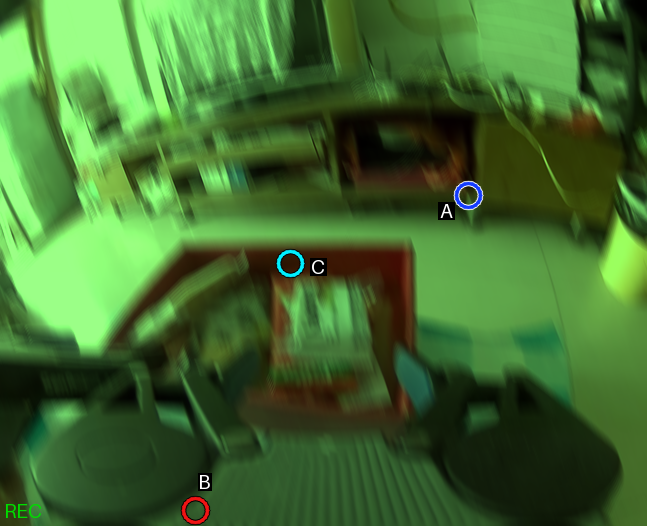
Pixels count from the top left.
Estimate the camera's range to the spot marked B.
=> ~35 mm
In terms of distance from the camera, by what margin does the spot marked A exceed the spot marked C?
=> ~412 mm
